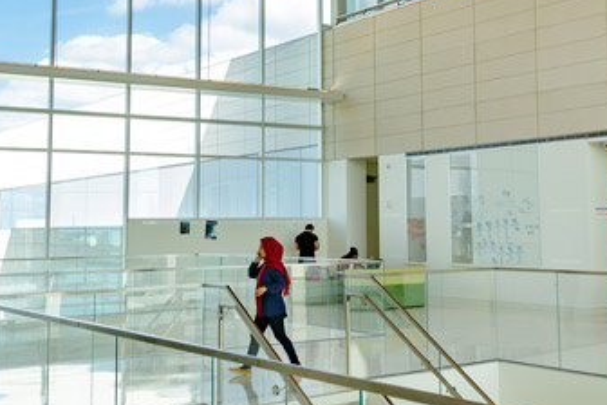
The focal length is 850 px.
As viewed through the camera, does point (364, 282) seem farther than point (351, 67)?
No

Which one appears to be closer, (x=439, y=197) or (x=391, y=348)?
(x=391, y=348)

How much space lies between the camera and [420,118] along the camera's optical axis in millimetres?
17434

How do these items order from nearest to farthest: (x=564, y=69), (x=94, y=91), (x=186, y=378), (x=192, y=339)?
(x=186, y=378) → (x=192, y=339) → (x=564, y=69) → (x=94, y=91)

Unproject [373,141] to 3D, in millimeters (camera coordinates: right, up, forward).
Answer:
(1519, 1334, 18727)

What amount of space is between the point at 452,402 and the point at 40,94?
1548 centimetres

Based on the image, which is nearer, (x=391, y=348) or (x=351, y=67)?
(x=391, y=348)

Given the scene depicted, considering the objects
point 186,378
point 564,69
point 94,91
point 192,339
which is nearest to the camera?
point 186,378

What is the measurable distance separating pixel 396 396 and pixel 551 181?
12.8 meters

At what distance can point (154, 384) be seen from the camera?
5.77 metres

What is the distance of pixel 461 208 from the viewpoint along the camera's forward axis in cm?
1663

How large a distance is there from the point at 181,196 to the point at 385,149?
4498 millimetres

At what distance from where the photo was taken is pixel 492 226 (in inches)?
630

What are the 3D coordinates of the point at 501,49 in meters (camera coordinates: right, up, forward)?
(3.61, 2.79, 15.57)

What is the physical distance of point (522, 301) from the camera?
10.1 meters

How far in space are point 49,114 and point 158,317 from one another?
8.36 m

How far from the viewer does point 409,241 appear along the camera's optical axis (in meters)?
18.0

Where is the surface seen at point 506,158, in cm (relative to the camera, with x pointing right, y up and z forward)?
(367, 81, 1560)

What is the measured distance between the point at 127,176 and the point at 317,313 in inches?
336

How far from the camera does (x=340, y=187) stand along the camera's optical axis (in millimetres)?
19773

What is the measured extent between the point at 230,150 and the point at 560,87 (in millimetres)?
7516

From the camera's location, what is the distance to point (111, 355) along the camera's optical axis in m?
4.76

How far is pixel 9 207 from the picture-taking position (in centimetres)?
1619
